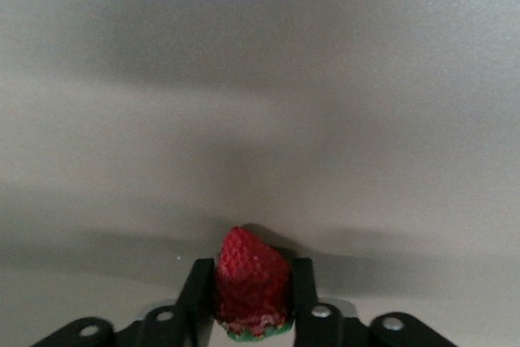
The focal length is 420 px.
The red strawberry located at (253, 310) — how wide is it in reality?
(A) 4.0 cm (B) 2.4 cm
B
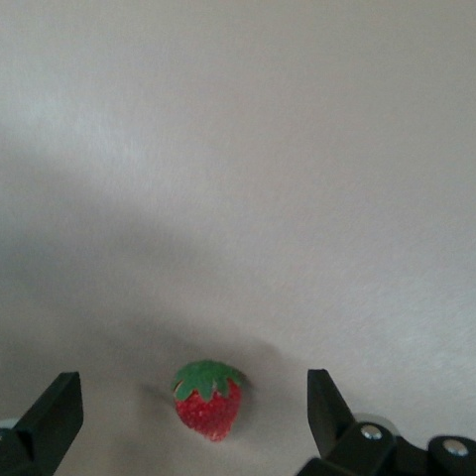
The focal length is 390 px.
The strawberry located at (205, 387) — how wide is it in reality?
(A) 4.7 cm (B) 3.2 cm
B
